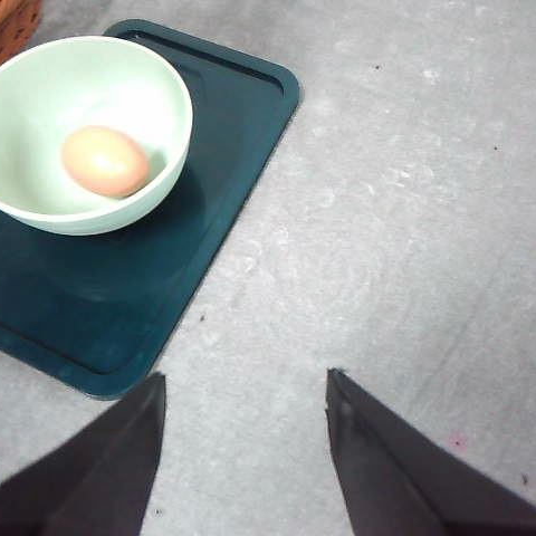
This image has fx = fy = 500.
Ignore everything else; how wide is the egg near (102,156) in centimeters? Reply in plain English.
The egg near (102,156) has a width of 5.5 cm.
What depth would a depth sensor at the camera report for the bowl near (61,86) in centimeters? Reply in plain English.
In this image, the depth of the bowl near (61,86) is roughly 32.4 cm.
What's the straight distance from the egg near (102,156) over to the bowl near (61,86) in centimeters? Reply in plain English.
The 3D distance between the egg near (102,156) and the bowl near (61,86) comes to 5.9 cm.
